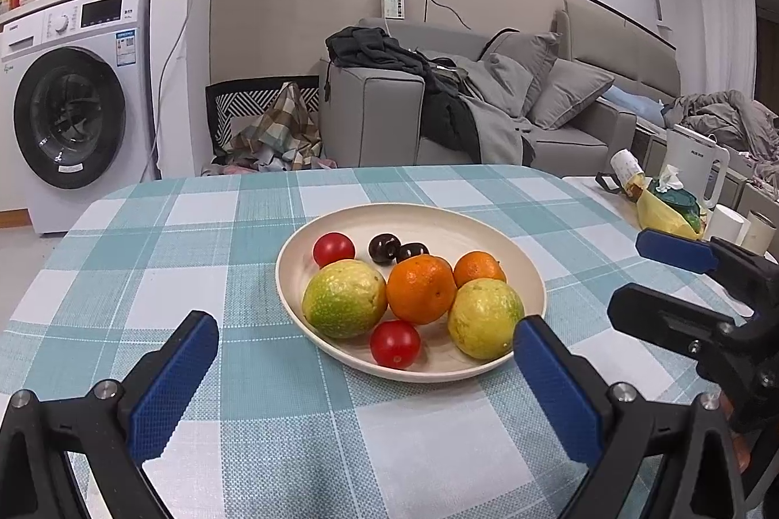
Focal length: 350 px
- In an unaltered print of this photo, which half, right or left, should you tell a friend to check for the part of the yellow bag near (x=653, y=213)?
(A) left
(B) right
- B
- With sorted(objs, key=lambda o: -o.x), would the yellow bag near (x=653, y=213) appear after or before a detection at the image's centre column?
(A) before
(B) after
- A
